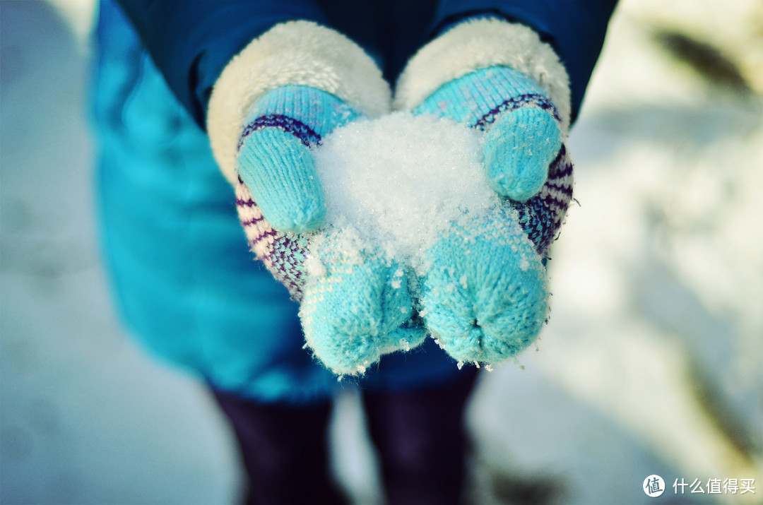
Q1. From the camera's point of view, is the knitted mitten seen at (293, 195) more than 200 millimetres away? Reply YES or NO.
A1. YES

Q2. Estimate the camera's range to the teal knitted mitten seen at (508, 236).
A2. 32.2 centimetres

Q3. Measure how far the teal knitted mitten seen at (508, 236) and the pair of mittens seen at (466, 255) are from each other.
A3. 2.5 centimetres

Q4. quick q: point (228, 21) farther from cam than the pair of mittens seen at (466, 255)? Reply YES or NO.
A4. YES

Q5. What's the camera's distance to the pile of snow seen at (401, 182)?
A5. 34.8 centimetres

